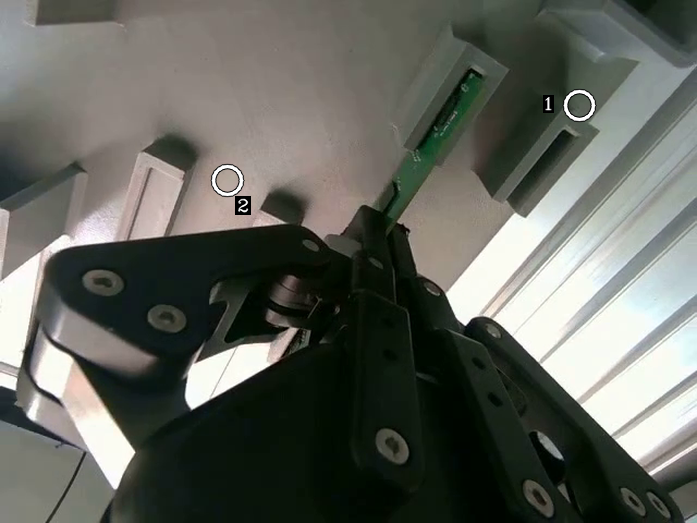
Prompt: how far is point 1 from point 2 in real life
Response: 13.3 centimeters

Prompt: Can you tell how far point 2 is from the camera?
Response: 17.1 centimeters

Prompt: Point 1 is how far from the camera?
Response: 15.1 centimeters

